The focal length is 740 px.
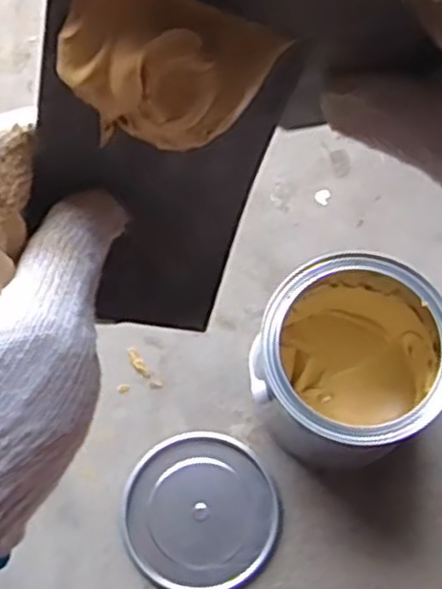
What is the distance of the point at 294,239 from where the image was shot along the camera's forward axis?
2.494 feet

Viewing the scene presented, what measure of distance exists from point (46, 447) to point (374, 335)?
0.536 meters

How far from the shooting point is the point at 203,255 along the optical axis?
10.85 inches

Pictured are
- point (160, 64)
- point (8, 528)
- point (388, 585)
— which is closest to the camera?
point (160, 64)

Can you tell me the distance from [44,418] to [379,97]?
139mm

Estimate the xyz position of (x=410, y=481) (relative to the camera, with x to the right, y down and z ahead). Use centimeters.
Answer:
(17.9, 17.6, 68.6)

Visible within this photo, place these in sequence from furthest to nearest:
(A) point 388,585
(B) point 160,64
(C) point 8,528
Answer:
(A) point 388,585
(C) point 8,528
(B) point 160,64

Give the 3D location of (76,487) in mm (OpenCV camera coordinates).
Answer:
(-133, 179, 686)

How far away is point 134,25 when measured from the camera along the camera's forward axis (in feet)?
0.640

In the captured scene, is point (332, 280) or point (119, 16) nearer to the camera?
point (119, 16)

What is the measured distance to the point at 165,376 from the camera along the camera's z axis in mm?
728

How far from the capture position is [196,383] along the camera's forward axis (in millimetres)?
723

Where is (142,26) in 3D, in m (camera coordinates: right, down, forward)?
(-0.020, -0.069, 0.195)

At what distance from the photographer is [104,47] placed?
0.199 metres

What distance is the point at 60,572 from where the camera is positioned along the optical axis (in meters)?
0.658

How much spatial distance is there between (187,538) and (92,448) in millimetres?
123

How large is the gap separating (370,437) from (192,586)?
23.2cm

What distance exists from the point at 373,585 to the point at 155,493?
216 mm

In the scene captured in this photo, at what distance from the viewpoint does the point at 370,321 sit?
0.718 meters

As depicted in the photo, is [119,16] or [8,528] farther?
[8,528]

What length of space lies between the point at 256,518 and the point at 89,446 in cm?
17.1

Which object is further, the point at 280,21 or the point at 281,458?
the point at 281,458

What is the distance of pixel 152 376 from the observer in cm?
72.7
